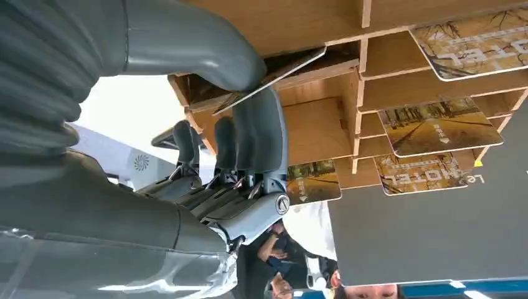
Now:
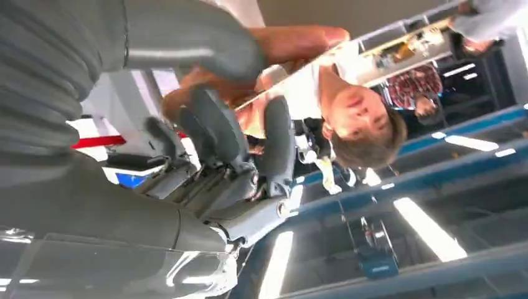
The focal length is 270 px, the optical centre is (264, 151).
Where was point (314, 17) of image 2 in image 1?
[376, 249]
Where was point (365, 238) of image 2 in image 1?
out of view
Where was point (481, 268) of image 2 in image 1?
out of view
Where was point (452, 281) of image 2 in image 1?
out of view
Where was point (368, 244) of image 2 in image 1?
out of view
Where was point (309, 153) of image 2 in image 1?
[319, 282]
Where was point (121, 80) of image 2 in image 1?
[166, 168]
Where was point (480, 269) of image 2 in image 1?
out of view
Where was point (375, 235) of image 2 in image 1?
out of view
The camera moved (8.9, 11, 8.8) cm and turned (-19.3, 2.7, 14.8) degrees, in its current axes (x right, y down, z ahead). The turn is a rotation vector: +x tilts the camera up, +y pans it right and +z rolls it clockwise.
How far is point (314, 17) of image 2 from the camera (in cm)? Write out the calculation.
Same point in image 1: (376, 249)
Lens distortion: small
Corrected for the turn = (376, 249) rotated by (19.3, -2.7, -14.8) degrees = (365, 126)
Parallax in y = 126 - 17 = 109 px
Pixels from centre = 126 - 151 = -25 px
Depth = (focal length * move down - pixels from centre * move ahead) / parallax = (270 * 11 - (-25) * 8.8) / 109 = (2970 - (-220)) / 109 = 3190 / 109 = 29.3 cm
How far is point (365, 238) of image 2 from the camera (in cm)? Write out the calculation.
Same point in image 1: out of view, so can't triangulate
Depth by eye ~ 210.4 cm
